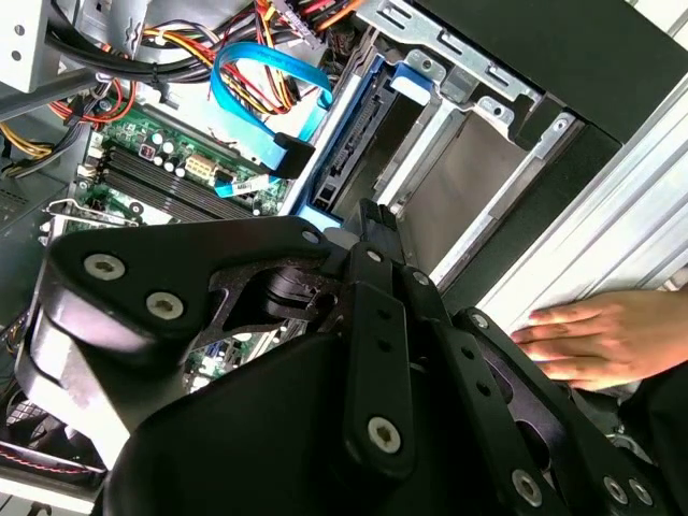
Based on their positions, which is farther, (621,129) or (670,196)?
(670,196)

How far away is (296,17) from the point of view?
0.477ft

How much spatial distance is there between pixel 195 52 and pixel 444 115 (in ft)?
0.51

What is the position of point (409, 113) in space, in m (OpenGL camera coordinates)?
(0.029, 0.062, -0.183)

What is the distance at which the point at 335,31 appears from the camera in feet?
0.82

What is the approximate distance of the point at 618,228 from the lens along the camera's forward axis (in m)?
0.38

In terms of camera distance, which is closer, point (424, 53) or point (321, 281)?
point (321, 281)

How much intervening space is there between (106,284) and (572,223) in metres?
0.40

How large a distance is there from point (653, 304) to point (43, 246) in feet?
1.81

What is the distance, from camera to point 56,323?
0.07m

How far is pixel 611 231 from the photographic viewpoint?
0.39 meters

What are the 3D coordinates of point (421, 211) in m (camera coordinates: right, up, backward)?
(0.061, 0.034, -0.328)

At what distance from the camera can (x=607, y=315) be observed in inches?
15.62

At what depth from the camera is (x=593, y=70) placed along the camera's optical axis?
0.508 ft

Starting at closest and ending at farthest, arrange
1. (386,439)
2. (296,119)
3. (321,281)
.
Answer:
1. (386,439)
2. (321,281)
3. (296,119)

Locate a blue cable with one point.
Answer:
(254, 52)

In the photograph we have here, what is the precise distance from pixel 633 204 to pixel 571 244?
6.0 cm

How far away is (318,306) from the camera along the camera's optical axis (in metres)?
0.12
